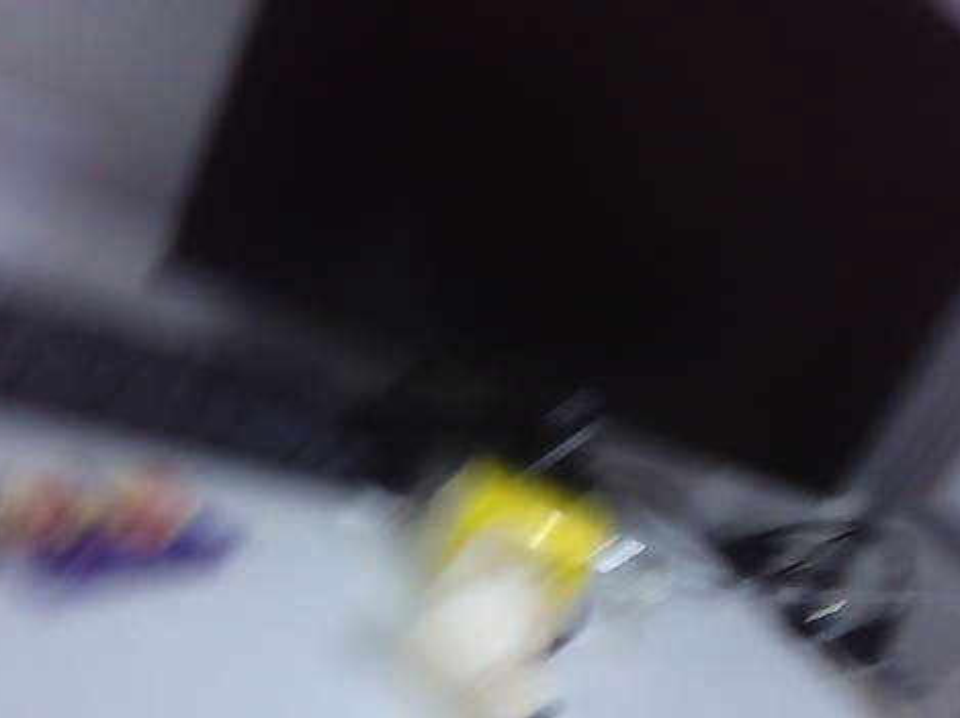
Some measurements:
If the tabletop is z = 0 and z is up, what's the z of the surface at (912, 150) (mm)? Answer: 319
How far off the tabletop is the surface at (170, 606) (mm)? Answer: 0
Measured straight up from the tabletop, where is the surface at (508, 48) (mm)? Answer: 252
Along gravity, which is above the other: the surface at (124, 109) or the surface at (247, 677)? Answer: surface at (124, 109)
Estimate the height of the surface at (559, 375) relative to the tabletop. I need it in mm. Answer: 100
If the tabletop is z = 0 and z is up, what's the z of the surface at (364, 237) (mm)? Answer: 134
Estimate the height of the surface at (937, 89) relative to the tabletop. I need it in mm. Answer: 354
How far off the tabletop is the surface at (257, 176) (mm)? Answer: 141
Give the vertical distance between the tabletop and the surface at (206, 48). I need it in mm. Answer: 176
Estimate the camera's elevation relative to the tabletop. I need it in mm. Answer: 235
